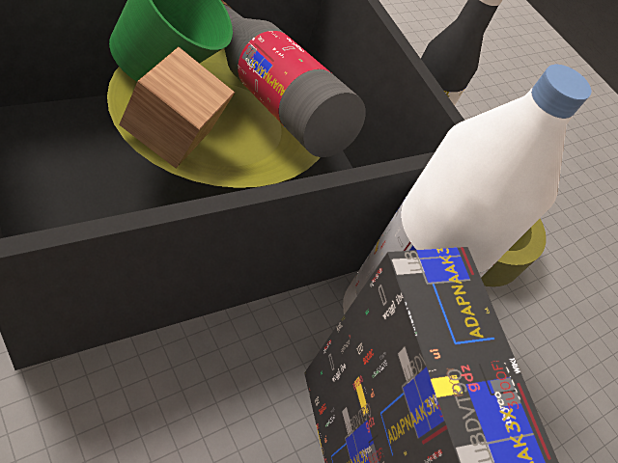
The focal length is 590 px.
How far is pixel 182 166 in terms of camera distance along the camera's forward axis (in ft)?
1.627

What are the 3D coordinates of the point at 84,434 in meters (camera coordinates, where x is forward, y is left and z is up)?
(0.464, 0.176, -0.159)

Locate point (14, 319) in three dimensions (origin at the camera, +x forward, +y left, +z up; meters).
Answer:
(0.412, 0.205, -0.061)

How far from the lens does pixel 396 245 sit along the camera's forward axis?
0.474 m

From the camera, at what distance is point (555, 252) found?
2.325ft

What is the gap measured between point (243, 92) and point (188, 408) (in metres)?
0.305

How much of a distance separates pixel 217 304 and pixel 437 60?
340mm

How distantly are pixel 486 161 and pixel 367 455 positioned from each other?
0.718 ft

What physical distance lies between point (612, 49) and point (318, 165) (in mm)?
2290

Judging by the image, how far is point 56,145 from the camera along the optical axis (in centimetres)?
60.6

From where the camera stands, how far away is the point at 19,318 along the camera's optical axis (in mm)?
414

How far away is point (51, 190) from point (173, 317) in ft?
0.597

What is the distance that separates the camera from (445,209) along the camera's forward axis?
16.20 inches

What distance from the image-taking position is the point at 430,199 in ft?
1.387

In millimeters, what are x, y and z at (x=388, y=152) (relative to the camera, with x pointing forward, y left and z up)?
(625, -85, 83)

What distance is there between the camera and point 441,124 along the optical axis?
54.1 cm

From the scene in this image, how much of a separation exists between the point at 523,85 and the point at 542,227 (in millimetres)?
322

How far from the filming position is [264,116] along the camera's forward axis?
22.68 inches
